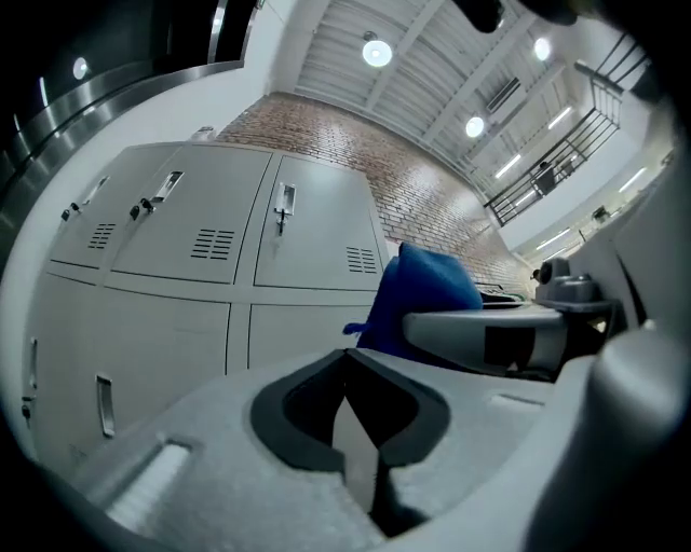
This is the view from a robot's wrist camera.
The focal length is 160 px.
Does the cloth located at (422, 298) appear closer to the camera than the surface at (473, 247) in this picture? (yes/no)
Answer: yes
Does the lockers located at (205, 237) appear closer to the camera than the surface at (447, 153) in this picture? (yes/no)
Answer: yes
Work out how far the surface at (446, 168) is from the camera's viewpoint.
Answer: 335.1 centimetres
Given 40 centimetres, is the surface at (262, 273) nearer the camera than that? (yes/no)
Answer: yes
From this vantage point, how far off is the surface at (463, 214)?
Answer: 220.5 centimetres
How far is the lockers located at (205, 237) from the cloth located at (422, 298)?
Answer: 33.8 centimetres
